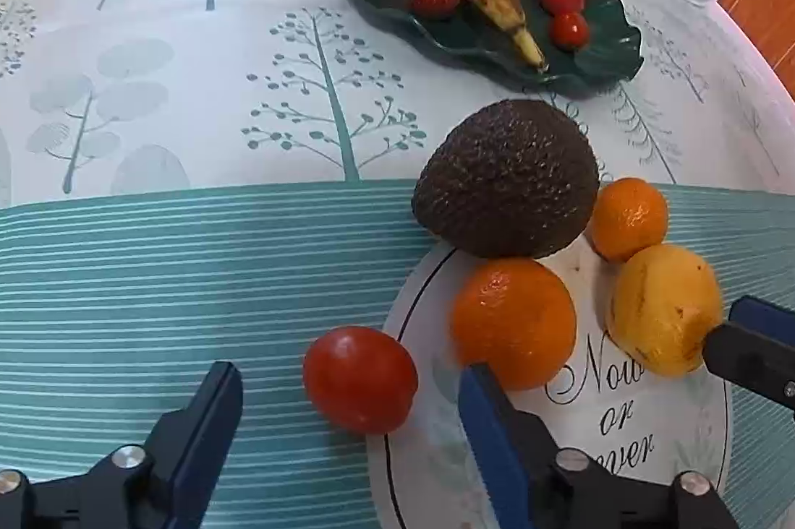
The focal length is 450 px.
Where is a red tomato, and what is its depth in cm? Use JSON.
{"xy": [361, 377], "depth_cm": 12.6}
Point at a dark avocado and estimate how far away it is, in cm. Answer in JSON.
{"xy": [510, 182], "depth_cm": 13.7}
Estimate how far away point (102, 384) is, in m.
0.138
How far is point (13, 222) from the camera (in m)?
0.158
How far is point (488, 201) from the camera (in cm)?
14.0
